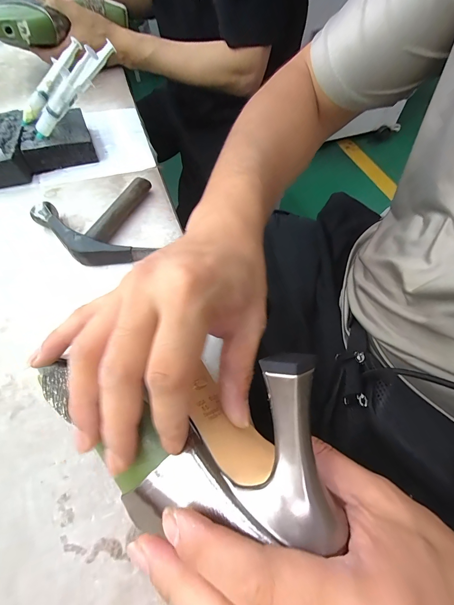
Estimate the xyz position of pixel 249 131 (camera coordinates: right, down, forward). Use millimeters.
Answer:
(20, -152, 244)

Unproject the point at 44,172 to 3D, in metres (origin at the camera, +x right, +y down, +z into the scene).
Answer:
(-0.253, -0.180, 0.380)

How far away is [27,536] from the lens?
0.193 meters

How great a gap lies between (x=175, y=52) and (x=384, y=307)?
0.568 m

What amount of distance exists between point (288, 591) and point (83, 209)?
15.42 inches

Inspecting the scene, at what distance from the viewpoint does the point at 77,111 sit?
407mm

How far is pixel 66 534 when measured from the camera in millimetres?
193

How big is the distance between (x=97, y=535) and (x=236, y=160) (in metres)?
0.296

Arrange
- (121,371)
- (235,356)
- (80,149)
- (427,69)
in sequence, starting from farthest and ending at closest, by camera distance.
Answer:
(80,149), (427,69), (235,356), (121,371)

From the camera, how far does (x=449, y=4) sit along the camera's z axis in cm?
19.4

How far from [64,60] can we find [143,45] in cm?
18.3

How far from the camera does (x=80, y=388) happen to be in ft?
0.464

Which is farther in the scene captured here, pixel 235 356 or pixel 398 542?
pixel 235 356

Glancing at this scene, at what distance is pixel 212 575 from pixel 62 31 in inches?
29.86

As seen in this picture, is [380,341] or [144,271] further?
[380,341]

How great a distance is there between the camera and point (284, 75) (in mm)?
282

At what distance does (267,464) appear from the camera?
149mm

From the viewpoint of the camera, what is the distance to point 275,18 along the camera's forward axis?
19.60 inches

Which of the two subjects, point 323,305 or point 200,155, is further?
point 200,155

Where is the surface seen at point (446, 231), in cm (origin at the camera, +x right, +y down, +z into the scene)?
(19.4, -6.3, 24.6)

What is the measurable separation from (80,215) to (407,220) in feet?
1.263

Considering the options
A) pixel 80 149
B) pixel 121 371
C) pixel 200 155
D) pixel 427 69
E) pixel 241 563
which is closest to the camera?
pixel 241 563

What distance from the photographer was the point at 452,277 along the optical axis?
0.227 metres
